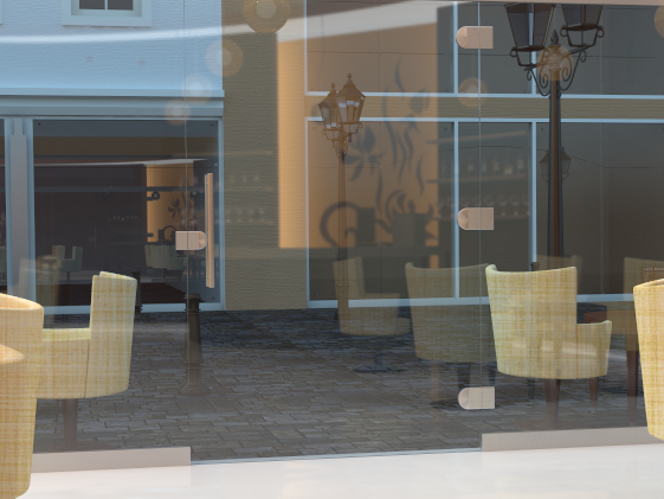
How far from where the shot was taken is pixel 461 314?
5.92 metres

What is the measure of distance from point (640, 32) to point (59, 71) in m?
3.27

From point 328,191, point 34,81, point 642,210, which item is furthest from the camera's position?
point 642,210

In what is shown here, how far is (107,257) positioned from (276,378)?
1.12 m

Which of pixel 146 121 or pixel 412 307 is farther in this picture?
pixel 412 307

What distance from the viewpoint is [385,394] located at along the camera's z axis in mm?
5810

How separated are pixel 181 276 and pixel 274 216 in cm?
59

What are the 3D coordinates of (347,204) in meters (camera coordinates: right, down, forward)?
(0.08, -0.24, 5.75)

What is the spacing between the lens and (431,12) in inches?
230

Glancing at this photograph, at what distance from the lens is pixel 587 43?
6.08 m

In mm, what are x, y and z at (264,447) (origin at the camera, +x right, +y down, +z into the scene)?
(-365, 1069, 5646)

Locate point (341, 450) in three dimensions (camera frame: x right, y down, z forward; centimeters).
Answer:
(5, 110, 575)

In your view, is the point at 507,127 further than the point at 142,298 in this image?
Yes

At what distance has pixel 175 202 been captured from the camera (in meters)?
5.51

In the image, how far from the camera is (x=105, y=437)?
5.44m

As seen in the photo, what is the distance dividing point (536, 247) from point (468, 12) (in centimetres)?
136

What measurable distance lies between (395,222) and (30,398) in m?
2.80

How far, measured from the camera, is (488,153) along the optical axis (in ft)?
19.5

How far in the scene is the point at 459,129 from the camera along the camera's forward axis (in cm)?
590

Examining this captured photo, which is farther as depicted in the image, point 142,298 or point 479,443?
point 479,443

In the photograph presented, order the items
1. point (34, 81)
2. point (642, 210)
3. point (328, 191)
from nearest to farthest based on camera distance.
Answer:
1. point (34, 81)
2. point (328, 191)
3. point (642, 210)

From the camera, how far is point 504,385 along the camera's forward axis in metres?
5.98

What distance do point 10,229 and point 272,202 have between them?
139 centimetres
